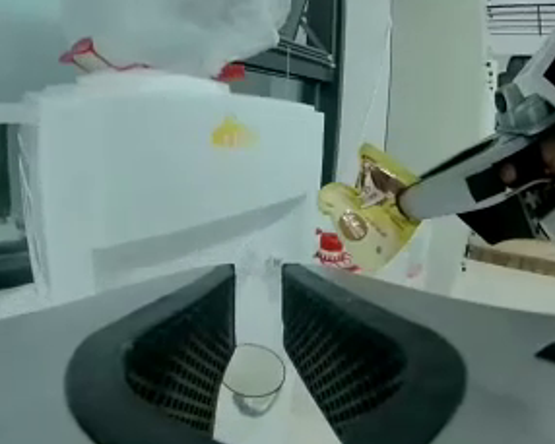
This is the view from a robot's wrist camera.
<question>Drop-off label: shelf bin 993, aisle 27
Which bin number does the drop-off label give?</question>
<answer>Bin 993</answer>
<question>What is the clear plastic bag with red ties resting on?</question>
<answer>The clear plastic bag is on top of the big white boxy object.</answer>
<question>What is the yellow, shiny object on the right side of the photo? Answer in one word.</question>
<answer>Packet</answer>
<question>Would the cup at x=253, y=379 be more than 0.8 meters from the camera in this shot?</question>
<answer>no</answer>
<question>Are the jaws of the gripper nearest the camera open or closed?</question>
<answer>The gripper is open, with a gap between its two black jaws.</answer>
<question>dist the packet at x=369, y=225 to the cup at x=253, y=379?</question>
<answer>0.296 meters</answer>
